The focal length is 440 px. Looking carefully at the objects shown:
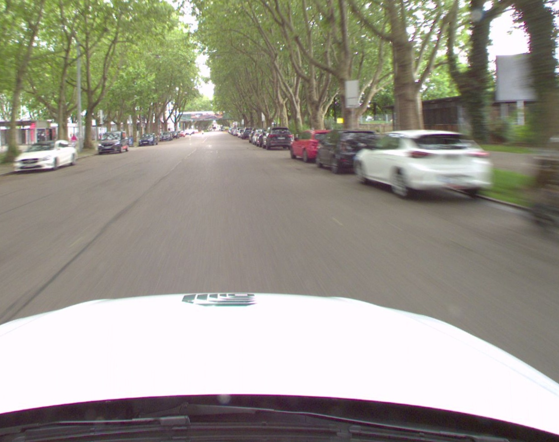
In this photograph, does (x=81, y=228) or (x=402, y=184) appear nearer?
(x=81, y=228)

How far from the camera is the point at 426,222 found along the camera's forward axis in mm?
7490

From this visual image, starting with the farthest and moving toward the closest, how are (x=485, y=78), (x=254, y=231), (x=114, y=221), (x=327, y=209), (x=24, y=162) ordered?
(x=485, y=78) → (x=24, y=162) → (x=327, y=209) → (x=114, y=221) → (x=254, y=231)

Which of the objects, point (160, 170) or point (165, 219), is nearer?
point (165, 219)

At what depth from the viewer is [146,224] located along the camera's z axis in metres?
7.06

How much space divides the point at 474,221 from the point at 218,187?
19.8ft

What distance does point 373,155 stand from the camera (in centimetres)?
1141

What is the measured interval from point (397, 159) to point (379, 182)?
8.66 feet

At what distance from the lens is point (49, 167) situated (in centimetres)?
1884

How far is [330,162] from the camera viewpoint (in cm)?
1563

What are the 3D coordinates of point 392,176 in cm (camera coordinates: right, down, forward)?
(246, -105, 1042)

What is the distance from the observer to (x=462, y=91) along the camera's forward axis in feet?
83.8

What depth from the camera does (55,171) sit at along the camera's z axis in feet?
62.4

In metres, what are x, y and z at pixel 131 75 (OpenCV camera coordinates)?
(-16.67, -15.87, 46.12)

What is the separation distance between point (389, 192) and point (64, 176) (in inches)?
471

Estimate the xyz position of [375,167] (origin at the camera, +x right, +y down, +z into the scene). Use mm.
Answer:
(2287, -1326, 11325)

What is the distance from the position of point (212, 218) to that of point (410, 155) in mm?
4354

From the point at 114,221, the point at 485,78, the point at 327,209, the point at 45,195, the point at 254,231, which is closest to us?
the point at 254,231

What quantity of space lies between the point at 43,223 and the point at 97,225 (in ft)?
3.63

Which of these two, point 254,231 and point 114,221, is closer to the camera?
point 254,231

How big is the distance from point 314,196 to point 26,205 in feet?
21.1

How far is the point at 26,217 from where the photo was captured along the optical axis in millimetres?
7933

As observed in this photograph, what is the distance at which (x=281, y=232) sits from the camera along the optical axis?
668 cm
